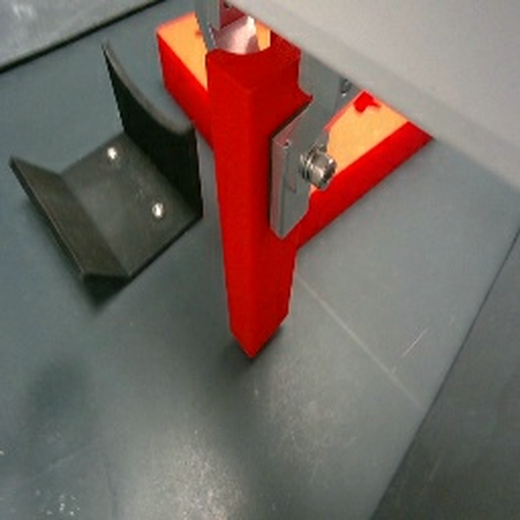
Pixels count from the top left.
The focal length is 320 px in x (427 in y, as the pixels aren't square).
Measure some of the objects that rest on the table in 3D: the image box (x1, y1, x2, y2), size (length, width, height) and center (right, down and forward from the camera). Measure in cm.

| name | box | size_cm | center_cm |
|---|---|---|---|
| black plastic bracket | [10, 45, 203, 280] | [11.7, 10.4, 6.1] | [-12.6, -5.1, 25.9] |

